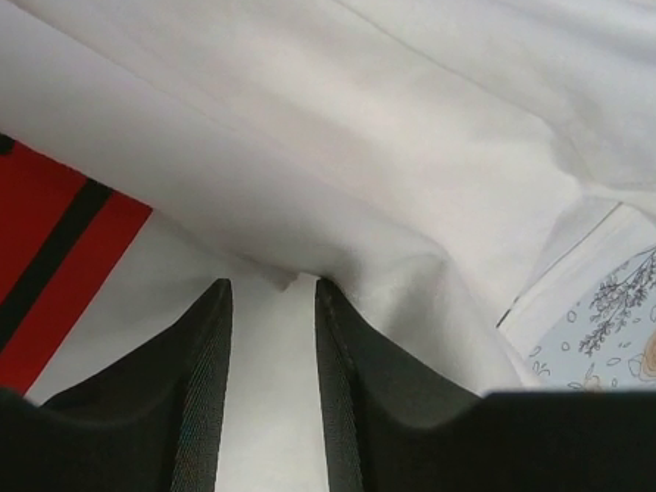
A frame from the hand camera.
Question: What's the range from the camera to the cloth seen at (375, 74), in centimeters?
Answer: Looks like 14.6 cm.

Question: Which way should I jog the tool to line it up with the cloth seen at (375, 74), left or right?
Answer: Going by the photo, right.

